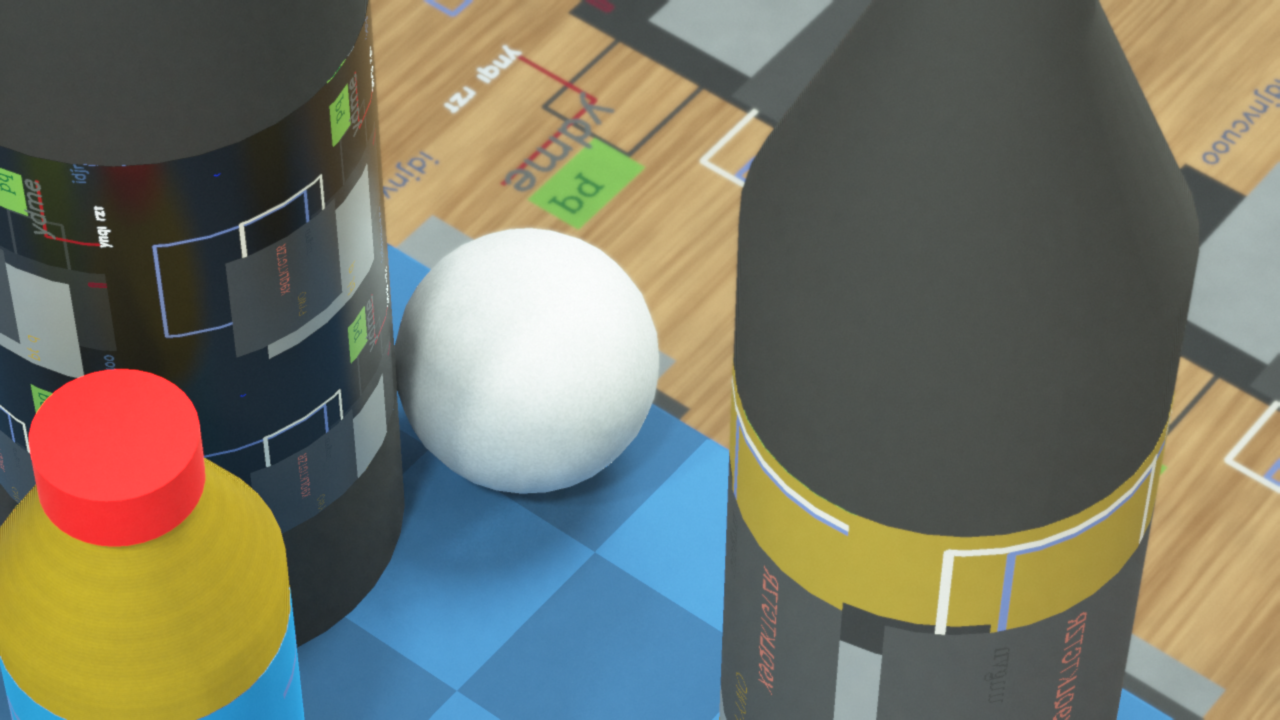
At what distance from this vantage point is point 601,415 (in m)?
0.787

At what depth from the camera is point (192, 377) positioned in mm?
717

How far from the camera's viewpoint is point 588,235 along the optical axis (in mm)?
2050

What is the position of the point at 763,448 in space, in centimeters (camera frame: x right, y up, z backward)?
(2.1, -1.5, -63.7)

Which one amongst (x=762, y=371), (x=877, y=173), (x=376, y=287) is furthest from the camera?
(x=376, y=287)

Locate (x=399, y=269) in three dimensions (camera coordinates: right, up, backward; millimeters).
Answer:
(-55, 21, -862)

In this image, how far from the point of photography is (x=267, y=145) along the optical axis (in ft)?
2.232

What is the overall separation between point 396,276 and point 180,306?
0.163 meters

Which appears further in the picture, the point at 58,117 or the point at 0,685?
the point at 0,685

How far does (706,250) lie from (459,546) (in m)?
1.238

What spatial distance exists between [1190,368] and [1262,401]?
0.042 meters

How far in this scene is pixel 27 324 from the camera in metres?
0.712

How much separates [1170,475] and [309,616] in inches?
47.46

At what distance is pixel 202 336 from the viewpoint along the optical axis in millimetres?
709

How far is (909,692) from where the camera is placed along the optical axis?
0.659m

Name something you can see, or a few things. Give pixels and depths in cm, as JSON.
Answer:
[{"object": "ball", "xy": [526, 361], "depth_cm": 77.9}]

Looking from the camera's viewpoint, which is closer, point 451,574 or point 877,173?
point 877,173

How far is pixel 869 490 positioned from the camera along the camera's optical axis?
0.621 metres
